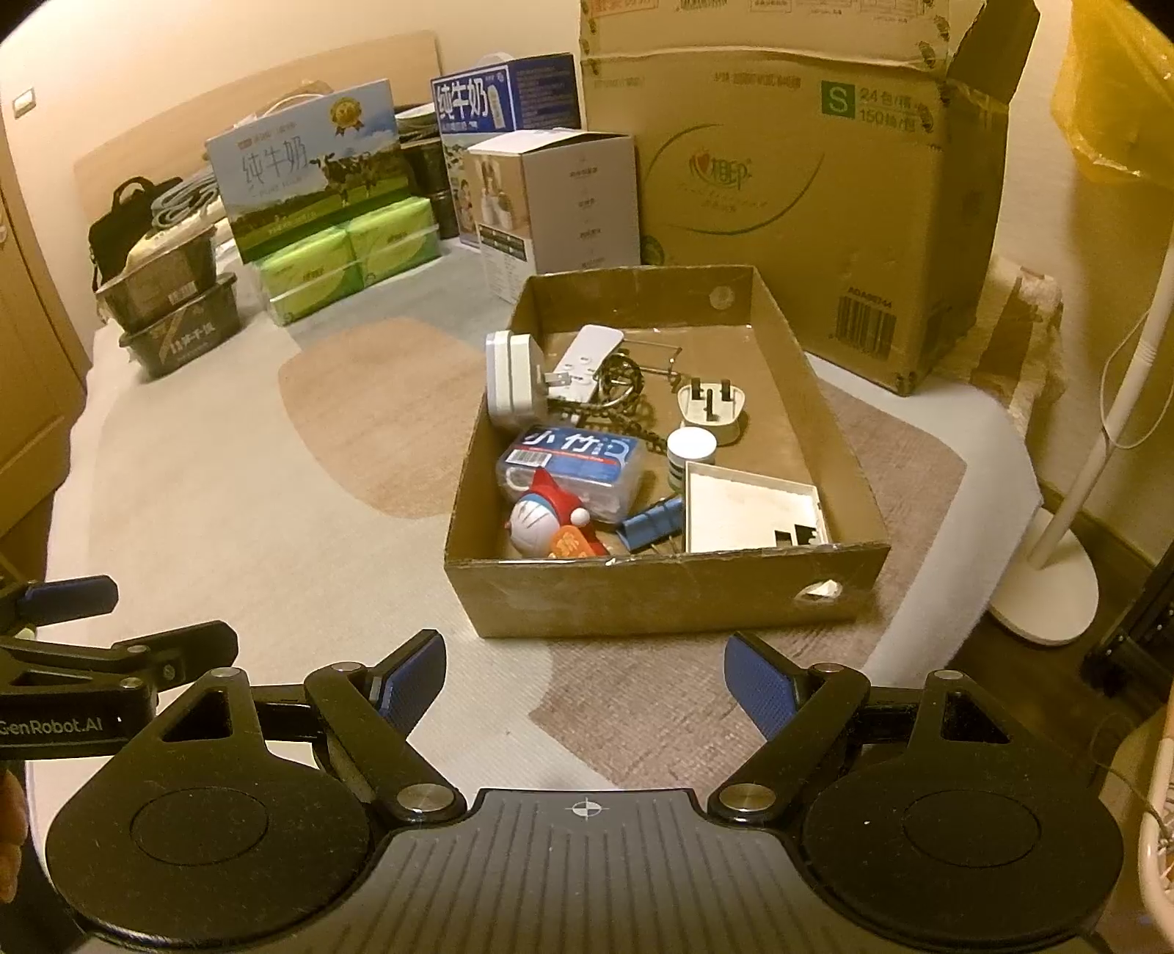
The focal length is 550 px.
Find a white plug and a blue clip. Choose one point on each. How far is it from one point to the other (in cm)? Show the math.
White plug: pixel (712, 404), depth ≈ 37.9 cm
Blue clip: pixel (654, 518), depth ≈ 31.5 cm
Gap across the image ≈ 9.4 cm
Depth gap = 37.9 - 31.5 = 6.4 cm
Straight-line distance = √(gap across the image² + depth gap²) = √(9.4² + 6.4²) = 11.4 cm
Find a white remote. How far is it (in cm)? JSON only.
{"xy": [588, 353], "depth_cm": 44.5}
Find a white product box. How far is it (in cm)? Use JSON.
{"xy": [558, 206], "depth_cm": 46.7}
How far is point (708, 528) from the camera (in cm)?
30.3
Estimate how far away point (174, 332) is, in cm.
58.5
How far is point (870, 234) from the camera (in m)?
0.343
